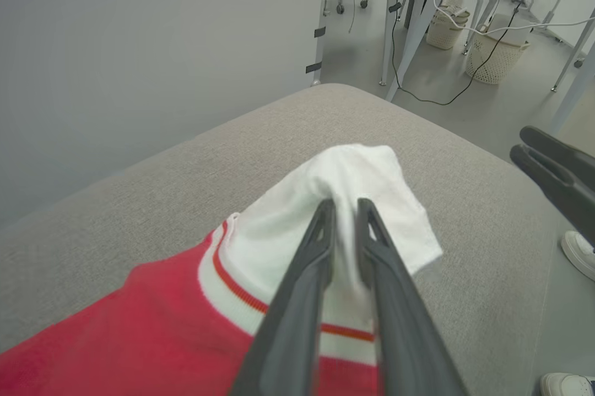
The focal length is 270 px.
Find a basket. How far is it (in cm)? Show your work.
Location: (491, 73)
Edges: (492, 84), (499, 43)
Size in the image = √((499 − 492)² + (84 − 43)²) = 42 px
Real size ≈ 25.8 cm
Depth = focal length × real size / size in the image = 270 × 25.8 / 42 = 165.9 cm
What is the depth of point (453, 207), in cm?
38.9
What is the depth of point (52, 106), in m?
0.375
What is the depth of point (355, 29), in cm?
219.9
